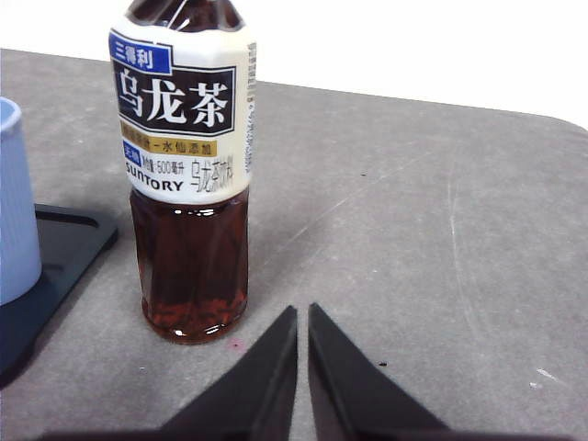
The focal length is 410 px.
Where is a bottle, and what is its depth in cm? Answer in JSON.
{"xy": [182, 54], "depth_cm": 15.3}
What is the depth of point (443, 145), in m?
0.54
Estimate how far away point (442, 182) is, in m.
0.45
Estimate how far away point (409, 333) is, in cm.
27.0
